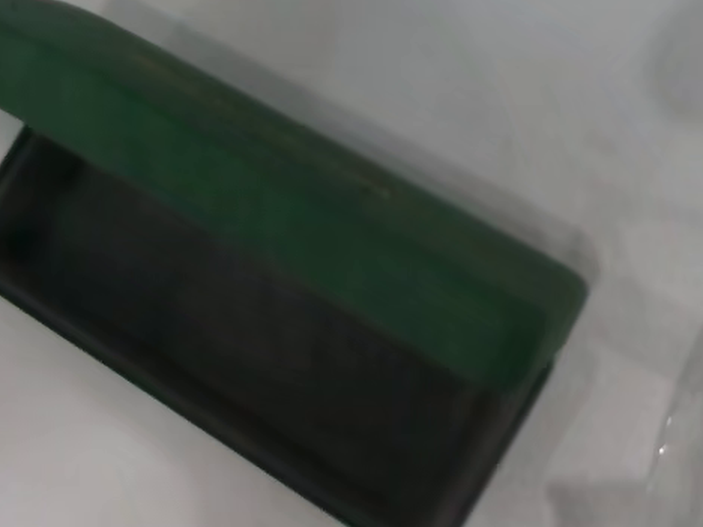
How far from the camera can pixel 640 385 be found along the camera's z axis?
0.226 metres

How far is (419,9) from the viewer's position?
25.5 centimetres

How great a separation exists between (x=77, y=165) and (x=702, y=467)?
186mm

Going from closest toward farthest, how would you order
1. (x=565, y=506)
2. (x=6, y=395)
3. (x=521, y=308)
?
(x=521, y=308), (x=565, y=506), (x=6, y=395)

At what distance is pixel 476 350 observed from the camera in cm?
16.4

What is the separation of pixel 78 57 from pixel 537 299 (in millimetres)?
106

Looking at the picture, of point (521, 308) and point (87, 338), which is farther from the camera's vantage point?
point (87, 338)

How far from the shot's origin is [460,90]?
0.248 meters

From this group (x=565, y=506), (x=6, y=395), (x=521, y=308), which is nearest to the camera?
(x=521, y=308)

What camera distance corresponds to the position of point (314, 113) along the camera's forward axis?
0.258 m

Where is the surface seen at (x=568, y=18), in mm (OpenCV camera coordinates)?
(59, -67, 243)

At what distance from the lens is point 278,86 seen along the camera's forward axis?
262 mm

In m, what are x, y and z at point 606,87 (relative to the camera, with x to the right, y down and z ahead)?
(0.068, -0.047, 0.238)

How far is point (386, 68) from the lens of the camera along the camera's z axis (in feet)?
0.835

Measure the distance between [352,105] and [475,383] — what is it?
114mm

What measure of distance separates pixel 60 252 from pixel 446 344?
0.143 meters

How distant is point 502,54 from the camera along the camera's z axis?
0.809 feet

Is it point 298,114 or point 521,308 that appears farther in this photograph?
point 298,114

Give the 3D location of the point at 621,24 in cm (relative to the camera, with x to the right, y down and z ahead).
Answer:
(7.2, -6.4, 24.0)

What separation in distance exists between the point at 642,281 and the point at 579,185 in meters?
0.030

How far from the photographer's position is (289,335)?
0.815 ft

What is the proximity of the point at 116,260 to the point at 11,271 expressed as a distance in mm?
30

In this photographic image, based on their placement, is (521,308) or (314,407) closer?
(521,308)
